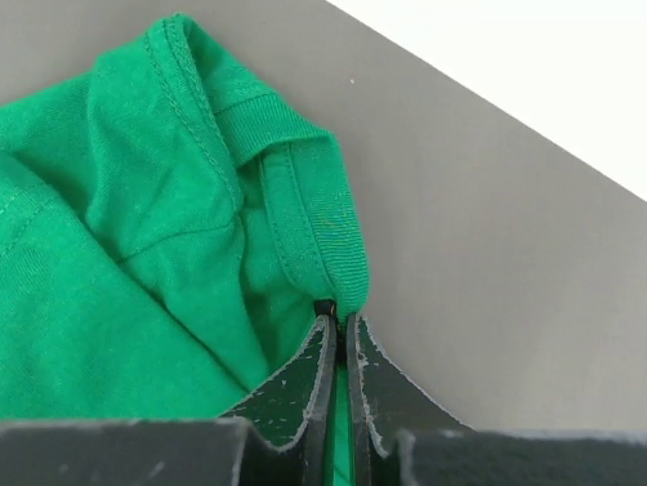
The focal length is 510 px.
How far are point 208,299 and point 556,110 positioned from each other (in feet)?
0.499

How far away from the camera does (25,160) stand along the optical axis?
0.477ft

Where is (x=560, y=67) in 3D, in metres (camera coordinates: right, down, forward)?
(0.096, -0.071, 0.199)

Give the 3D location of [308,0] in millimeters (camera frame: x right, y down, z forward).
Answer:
(-5, -83, 175)

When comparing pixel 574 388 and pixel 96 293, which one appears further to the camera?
pixel 574 388

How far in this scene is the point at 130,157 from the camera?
0.482 ft

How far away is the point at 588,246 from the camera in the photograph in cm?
20.2

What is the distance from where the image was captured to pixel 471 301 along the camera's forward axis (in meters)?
0.186

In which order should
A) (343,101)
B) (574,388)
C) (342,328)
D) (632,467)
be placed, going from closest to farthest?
1. (632,467)
2. (342,328)
3. (343,101)
4. (574,388)

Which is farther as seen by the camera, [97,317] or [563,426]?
[563,426]

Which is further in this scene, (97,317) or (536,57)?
(536,57)

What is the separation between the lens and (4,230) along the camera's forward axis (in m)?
0.140

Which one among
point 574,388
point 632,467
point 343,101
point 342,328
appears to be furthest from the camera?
point 574,388

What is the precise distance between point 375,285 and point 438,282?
0.025 m

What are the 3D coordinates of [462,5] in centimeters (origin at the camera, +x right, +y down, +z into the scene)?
(5.2, -8.9, 18.7)

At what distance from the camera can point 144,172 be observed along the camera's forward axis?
0.485 feet

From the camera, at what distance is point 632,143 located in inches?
8.14

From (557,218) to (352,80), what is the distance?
0.098m

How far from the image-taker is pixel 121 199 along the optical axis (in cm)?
14.7

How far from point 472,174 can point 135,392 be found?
0.136 metres

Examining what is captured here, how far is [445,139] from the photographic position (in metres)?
0.186

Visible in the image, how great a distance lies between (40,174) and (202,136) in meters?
0.047

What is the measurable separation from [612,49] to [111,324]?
21.9 centimetres
